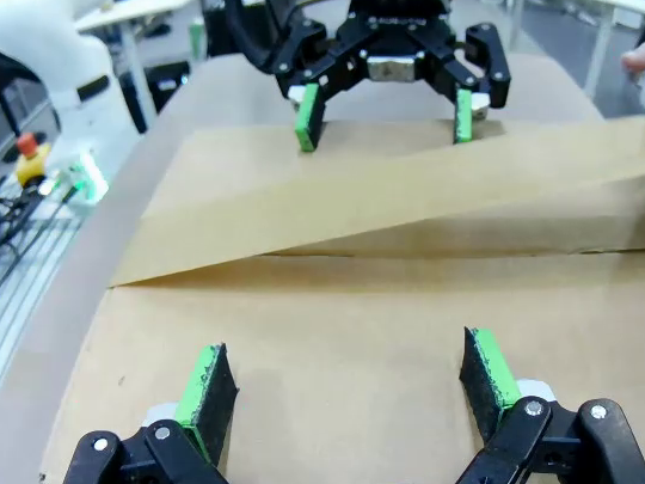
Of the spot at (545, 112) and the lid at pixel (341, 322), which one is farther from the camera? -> Looks like the spot at (545, 112).
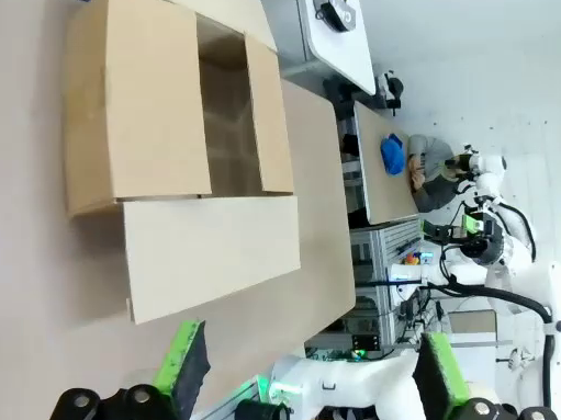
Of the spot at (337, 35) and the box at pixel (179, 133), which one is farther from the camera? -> Looks like the spot at (337, 35).
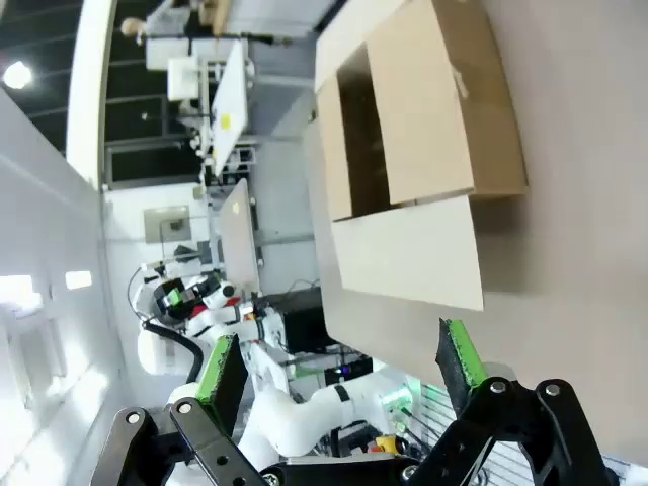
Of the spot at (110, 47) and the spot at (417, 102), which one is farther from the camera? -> Looks like the spot at (110, 47).
